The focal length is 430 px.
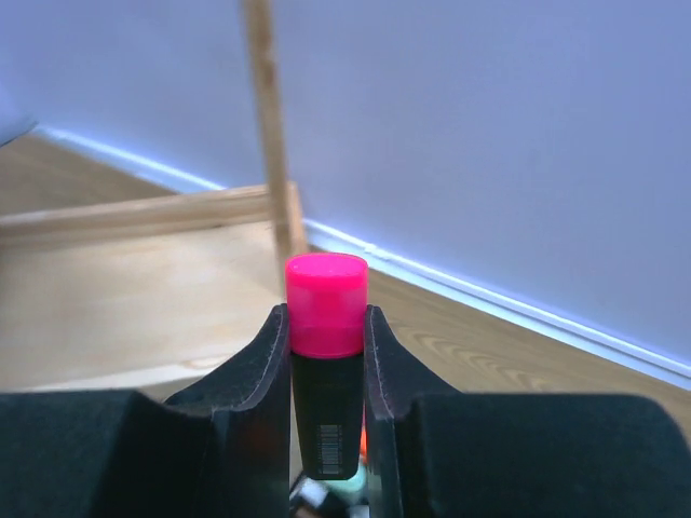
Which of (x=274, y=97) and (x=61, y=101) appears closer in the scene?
(x=274, y=97)

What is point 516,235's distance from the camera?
42.6cm

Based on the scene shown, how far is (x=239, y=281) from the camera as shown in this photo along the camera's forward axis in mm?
479

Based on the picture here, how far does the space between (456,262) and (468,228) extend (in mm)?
57

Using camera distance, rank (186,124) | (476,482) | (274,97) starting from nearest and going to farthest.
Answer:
(476,482) < (274,97) < (186,124)

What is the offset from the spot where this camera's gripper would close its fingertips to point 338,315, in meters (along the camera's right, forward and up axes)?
(0.003, -0.022, 0.003)

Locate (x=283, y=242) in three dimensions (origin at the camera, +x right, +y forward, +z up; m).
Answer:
(-0.060, 0.394, 0.018)

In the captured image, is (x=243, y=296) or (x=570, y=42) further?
(x=243, y=296)

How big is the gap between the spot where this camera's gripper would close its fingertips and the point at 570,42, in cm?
27.3

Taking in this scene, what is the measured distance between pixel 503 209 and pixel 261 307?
26.8 centimetres

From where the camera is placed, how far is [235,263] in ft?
1.622

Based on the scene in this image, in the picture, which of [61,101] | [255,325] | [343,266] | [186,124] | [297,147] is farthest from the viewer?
[61,101]

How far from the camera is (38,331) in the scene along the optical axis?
43.1cm

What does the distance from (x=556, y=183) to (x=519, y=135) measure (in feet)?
0.185

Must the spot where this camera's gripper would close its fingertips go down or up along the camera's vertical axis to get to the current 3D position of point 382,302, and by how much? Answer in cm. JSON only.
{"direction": "down", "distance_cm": 2.7}

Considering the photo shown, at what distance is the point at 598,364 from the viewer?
433mm

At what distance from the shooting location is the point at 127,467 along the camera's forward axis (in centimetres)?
4.0

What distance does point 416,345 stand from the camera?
0.440 metres

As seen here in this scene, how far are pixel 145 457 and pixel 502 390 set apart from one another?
0.421 m

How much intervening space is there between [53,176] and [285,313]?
0.626 meters

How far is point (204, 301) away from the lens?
0.460 meters

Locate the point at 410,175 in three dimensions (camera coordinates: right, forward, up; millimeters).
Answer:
(64, 436, 88)

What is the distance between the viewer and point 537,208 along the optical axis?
0.395m

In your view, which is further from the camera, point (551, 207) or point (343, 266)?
point (551, 207)

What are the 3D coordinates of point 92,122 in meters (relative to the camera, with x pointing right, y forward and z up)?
(-0.378, 0.619, 0.205)

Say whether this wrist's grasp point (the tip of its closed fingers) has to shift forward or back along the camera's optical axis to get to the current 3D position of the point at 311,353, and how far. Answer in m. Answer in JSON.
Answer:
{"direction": "back", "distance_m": 0.019}

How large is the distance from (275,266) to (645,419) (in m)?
0.475
